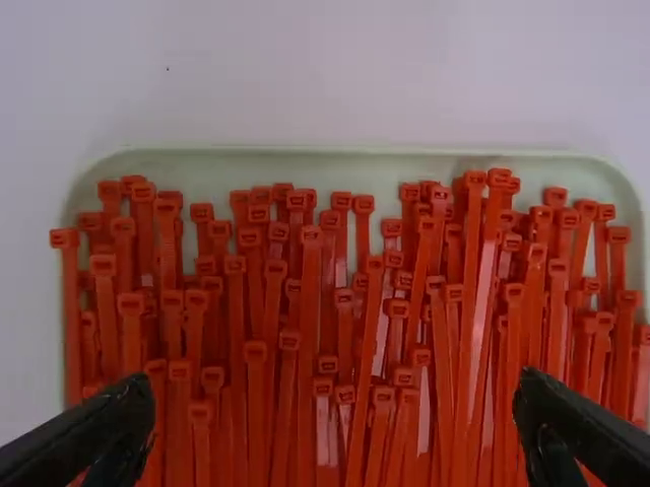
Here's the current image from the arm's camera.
1. Work out how far the spot at pixel <566, 136> is from the camera's viewpoint. In centimetres, please. Roughly is fine.
20
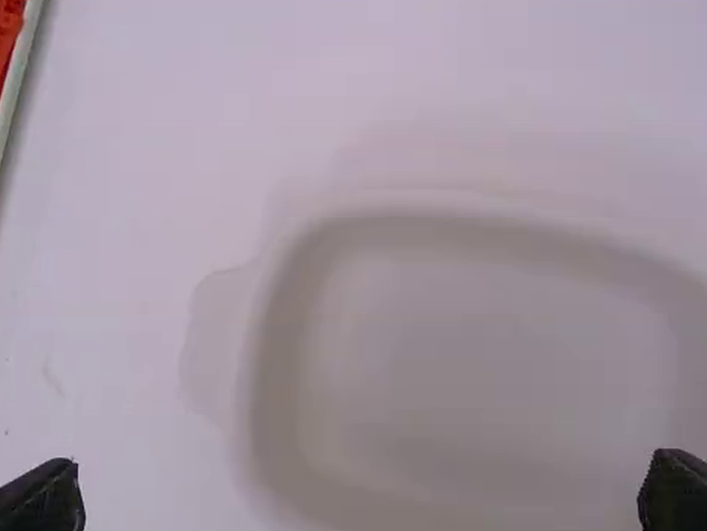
2. Work out how far the white dish near <481, 357> is from the camera's viewpoint. In centimetres, please. Roughly is fine.
26
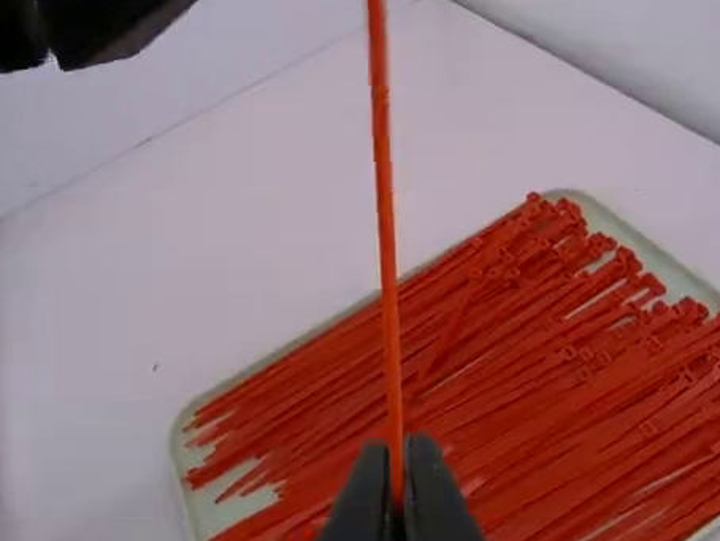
3. Work out how far the spot at pixel <643, 346> is from the camera's viewpoint. In centimetres, please. Roughly is fine.
40
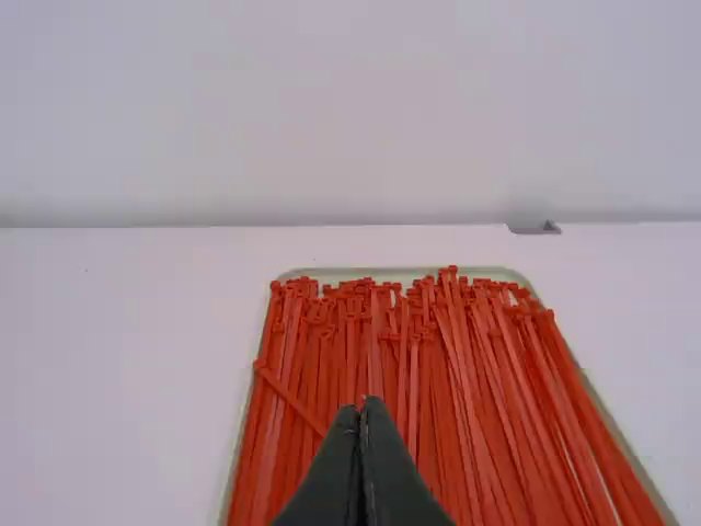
4. Work out how far the tray near <238, 453> is from the camera's viewpoint. In centimetres, please. Roughly is fine.
28
